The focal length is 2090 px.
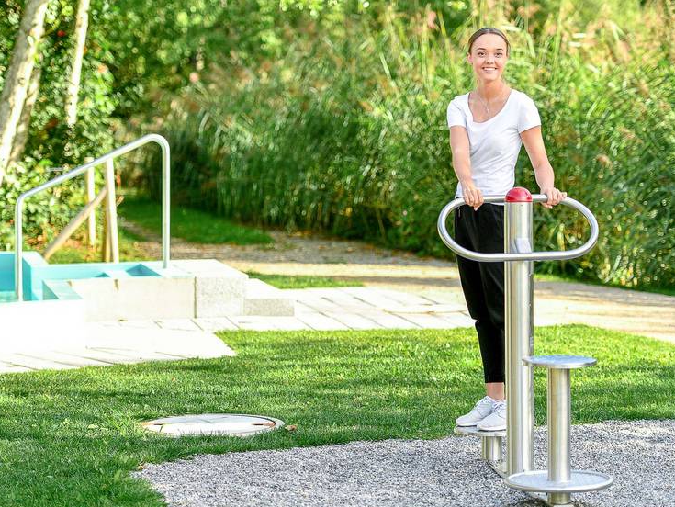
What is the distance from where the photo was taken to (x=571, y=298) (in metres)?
18.2

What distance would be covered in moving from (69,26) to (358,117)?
3936 mm

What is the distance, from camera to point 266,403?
33.9ft

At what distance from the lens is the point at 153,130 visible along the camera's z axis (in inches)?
1473

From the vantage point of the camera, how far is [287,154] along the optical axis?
92.3 feet

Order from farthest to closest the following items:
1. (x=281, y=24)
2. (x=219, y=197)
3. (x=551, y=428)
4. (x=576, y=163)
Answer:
(x=281, y=24) → (x=219, y=197) → (x=576, y=163) → (x=551, y=428)

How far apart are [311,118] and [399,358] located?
1538 cm

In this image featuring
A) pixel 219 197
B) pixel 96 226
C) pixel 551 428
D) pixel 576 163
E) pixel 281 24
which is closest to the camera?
pixel 551 428

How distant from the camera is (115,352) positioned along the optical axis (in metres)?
13.2

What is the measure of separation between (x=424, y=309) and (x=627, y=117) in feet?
15.2

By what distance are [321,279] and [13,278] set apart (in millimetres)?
3263

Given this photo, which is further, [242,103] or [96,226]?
[242,103]

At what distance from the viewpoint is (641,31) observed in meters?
22.4

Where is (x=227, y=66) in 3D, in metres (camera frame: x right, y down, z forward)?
(-2.18, -3.70, 41.27)

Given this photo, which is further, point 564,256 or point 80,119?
point 80,119

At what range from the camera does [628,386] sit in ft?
36.7

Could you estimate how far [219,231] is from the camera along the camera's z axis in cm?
2883

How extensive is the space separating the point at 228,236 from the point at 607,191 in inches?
349

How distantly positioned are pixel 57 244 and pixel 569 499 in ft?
43.8

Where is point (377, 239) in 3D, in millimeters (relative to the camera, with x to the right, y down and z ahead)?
(517, -182, 26715)

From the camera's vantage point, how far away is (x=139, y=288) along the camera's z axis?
15.7 m

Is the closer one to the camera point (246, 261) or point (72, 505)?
point (72, 505)

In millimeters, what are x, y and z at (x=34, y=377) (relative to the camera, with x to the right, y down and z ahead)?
(-1682, 685, 11579)
